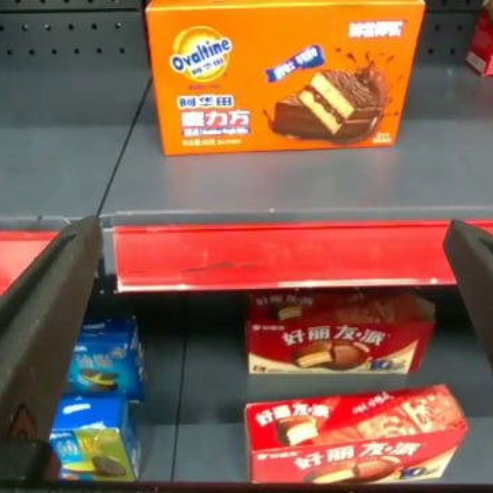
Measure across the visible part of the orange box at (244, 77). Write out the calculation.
Real span ≈ 18.7 cm
Opposite edges: (154, 77), (408, 77)
Span in the image = 408 − 154 = 254 px
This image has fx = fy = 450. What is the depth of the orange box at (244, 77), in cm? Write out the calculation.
Depth = focal length × real span ÷ span in the image = 450 × 18.7 ÷ 254 = 33.1 cm
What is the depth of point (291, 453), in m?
0.491
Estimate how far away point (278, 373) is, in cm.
71.2
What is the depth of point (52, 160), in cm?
33.7
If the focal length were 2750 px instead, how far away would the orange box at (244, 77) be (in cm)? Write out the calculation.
Depth = focal length × real span ÷ span in the image = 2750 × 18.7 ÷ 254 = 202.5 cm
